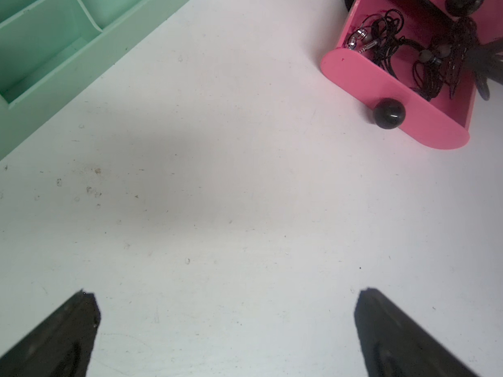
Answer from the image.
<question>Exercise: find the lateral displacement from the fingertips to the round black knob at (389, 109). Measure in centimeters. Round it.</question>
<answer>Right by 17 cm.</answer>
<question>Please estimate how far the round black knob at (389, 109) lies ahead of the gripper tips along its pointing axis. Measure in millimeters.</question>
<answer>Approximately 212 mm.</answer>
